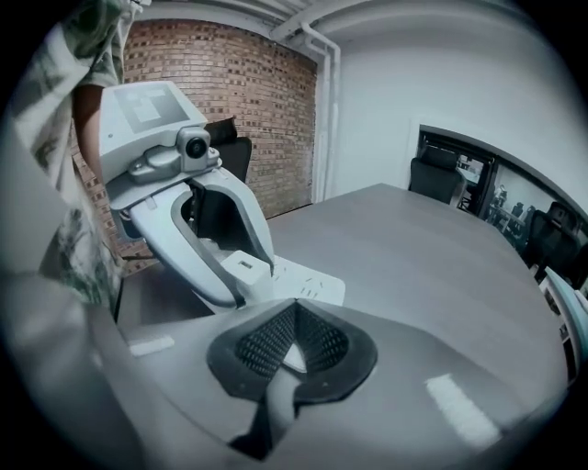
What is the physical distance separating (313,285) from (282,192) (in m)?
1.755

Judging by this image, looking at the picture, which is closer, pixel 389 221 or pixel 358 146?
pixel 389 221

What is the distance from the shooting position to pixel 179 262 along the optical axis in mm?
71

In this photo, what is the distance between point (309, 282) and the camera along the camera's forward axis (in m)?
0.125

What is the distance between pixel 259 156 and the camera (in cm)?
134.1

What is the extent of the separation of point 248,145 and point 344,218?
0.748 meters

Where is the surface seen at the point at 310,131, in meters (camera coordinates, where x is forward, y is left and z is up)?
(1.648, -0.189, 1.387)

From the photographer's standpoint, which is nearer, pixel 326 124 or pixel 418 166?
pixel 418 166

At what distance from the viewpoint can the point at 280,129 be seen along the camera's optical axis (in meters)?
1.362

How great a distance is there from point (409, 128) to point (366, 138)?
0.464 meters

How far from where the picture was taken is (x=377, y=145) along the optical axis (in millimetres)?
1202

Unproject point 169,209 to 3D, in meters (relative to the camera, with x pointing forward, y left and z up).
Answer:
(0.073, 0.085, 0.016)

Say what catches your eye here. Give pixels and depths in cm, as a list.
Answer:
- strip (308, 287): 12.0 cm
- charger (243, 269): 9.2 cm

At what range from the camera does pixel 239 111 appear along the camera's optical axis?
0.986 metres

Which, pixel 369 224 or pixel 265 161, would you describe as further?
pixel 265 161

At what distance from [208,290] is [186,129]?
118 mm

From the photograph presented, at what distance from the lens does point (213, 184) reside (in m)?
0.104

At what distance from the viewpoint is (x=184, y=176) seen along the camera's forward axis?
8.9 centimetres
